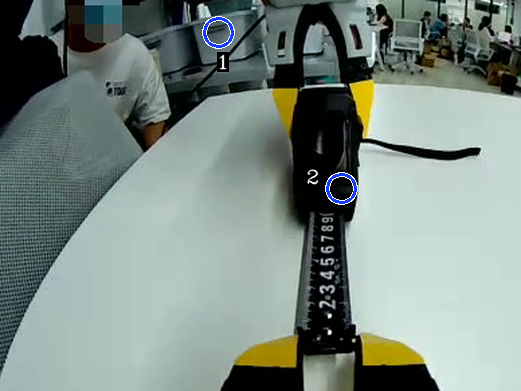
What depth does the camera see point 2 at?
7.0 inches

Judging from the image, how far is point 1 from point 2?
49.0 inches

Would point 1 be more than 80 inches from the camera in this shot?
no

